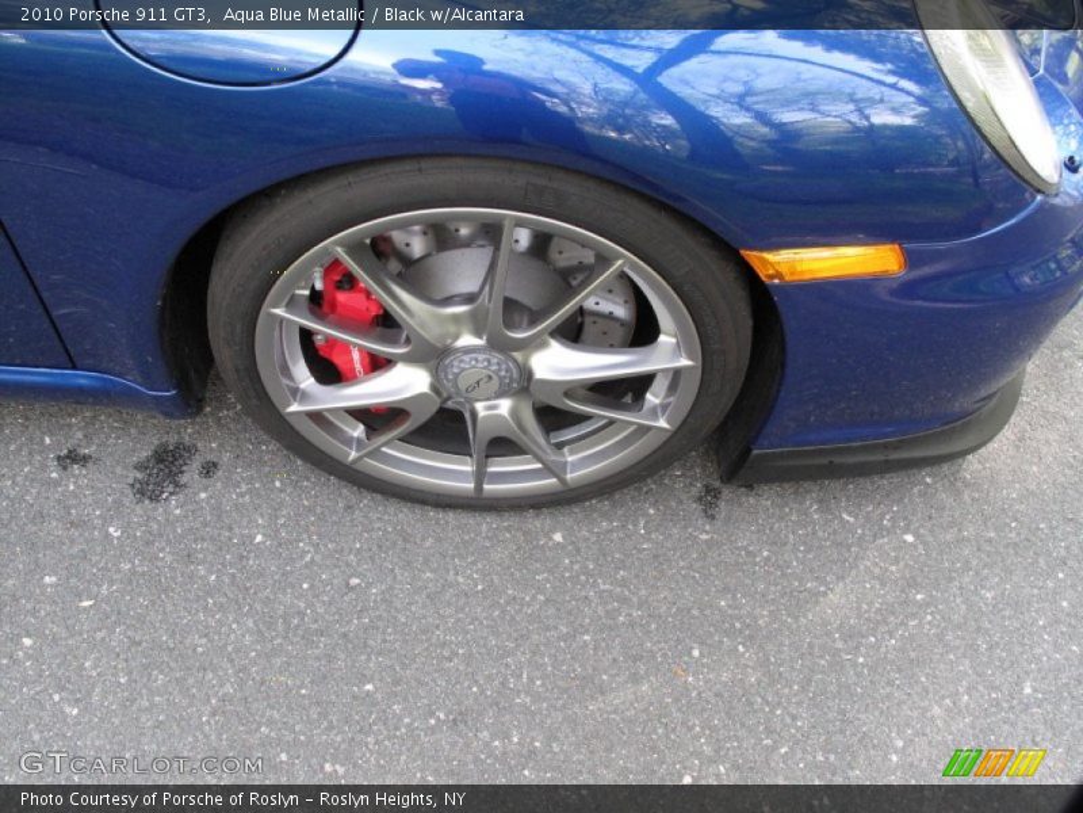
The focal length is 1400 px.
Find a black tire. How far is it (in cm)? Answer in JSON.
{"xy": [475, 186], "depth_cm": 149.5}
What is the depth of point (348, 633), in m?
1.792
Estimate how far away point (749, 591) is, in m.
1.860
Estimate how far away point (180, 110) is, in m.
1.445
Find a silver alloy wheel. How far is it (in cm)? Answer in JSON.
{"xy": [486, 351], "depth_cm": 167.1}
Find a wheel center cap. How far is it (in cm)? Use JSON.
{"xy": [478, 373], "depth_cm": 169.8}
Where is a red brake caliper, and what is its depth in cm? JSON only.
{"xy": [348, 315], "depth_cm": 173.3}
